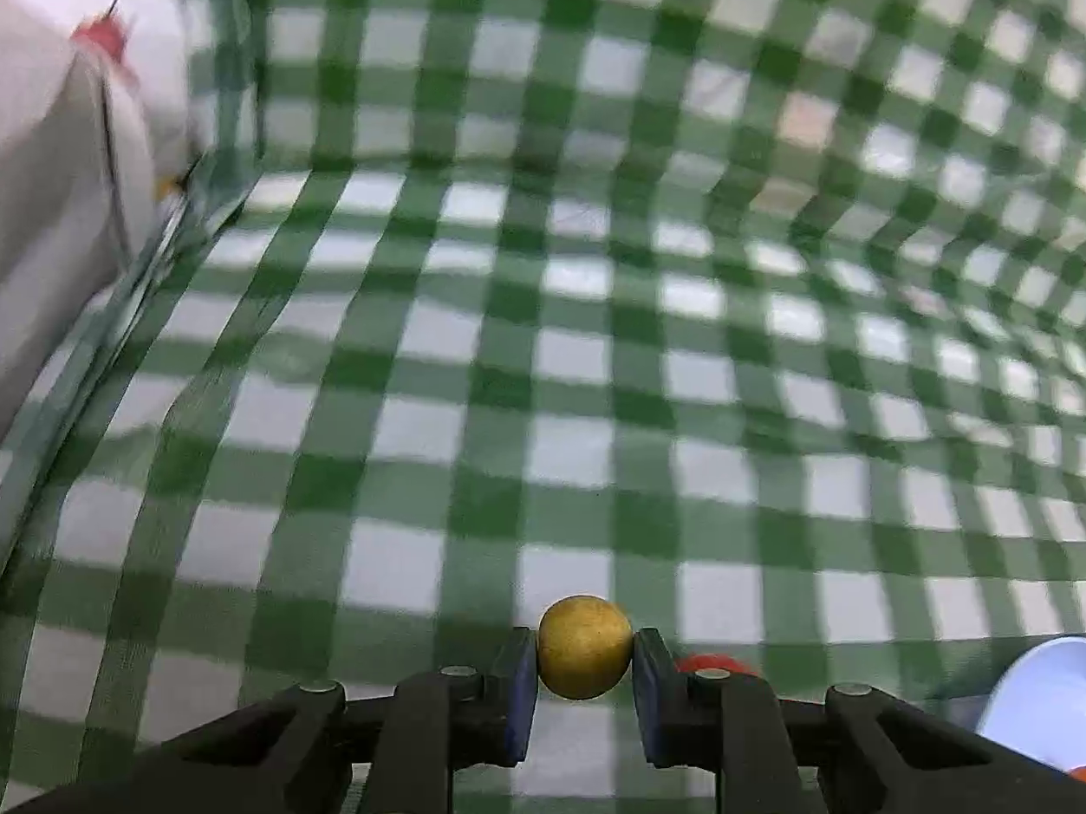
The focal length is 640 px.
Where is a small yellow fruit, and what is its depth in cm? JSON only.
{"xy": [583, 634], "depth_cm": 14.1}
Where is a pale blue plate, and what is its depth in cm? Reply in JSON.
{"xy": [1074, 701], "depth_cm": 24.0}
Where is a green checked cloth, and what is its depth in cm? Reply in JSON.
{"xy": [829, 294], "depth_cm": 36.8}
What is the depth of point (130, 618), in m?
0.18
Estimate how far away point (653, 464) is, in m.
0.27
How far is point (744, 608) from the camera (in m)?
0.24
